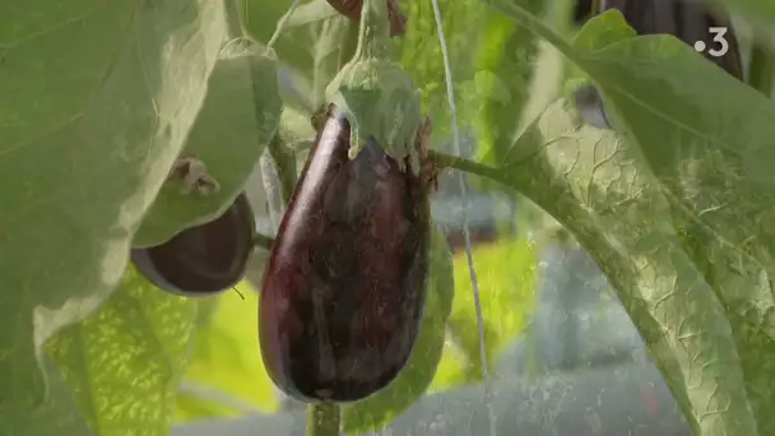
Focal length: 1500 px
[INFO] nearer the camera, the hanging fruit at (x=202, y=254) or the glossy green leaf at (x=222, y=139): The glossy green leaf
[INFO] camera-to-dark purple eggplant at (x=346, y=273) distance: 33.2 inches
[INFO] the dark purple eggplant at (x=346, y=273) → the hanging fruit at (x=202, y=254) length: 5.6 inches
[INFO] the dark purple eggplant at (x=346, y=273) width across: 3.5 inches
